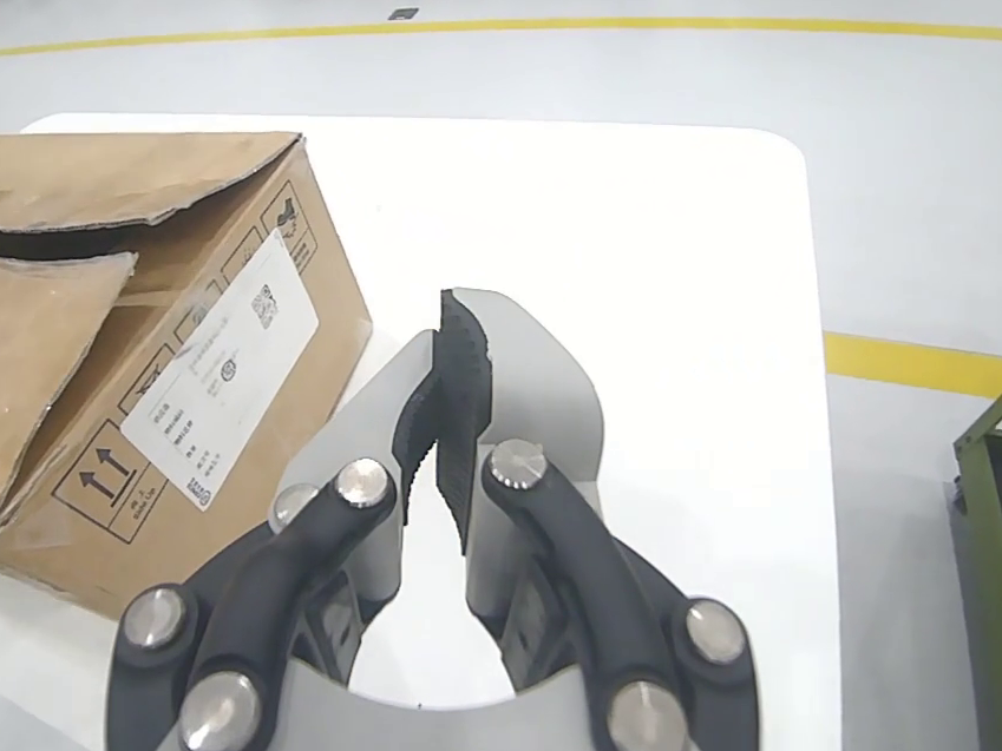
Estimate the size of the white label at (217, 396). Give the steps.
Real span ≈ 12.3 cm
Endpoints: (160, 470), (304, 285)
Span in the image = √((304 - 160)² + (470 - 285)²) = 234 px
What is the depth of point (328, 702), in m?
0.060
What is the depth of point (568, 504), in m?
0.081
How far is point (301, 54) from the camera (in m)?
2.238
